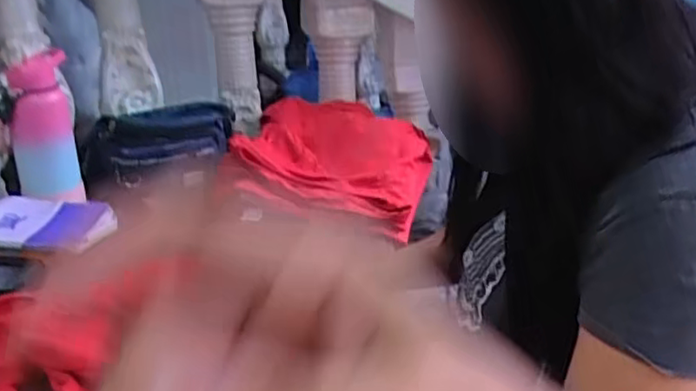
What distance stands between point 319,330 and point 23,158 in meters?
1.00

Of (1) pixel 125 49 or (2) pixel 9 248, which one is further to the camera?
(1) pixel 125 49

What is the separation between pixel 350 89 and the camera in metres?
1.67

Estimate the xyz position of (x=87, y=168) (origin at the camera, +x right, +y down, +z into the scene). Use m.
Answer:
(-0.445, -0.045, 1.124)

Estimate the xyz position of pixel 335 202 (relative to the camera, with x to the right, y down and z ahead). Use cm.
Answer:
(-2.0, 1.2, 106.0)

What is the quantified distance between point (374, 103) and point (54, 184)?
5.774 feet

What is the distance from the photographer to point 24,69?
1.02 metres

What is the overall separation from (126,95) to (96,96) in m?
0.09

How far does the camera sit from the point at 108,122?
43.72 inches

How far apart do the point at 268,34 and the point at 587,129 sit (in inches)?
86.25

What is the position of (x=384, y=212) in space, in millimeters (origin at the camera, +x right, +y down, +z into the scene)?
(59, 27, 1057)

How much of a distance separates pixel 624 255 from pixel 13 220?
0.84 m

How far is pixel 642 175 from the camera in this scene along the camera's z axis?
1.666ft

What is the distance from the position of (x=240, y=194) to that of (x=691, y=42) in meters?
0.70

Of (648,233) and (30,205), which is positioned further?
(30,205)

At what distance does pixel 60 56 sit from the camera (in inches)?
45.17

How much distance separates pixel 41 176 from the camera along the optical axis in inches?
40.40

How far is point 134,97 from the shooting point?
1295 mm

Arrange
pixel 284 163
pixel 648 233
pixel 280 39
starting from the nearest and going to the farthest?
pixel 648 233 → pixel 284 163 → pixel 280 39

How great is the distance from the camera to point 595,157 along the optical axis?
59.4 cm

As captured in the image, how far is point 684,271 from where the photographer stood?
489 mm

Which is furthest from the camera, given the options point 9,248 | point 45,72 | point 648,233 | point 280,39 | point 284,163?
point 280,39
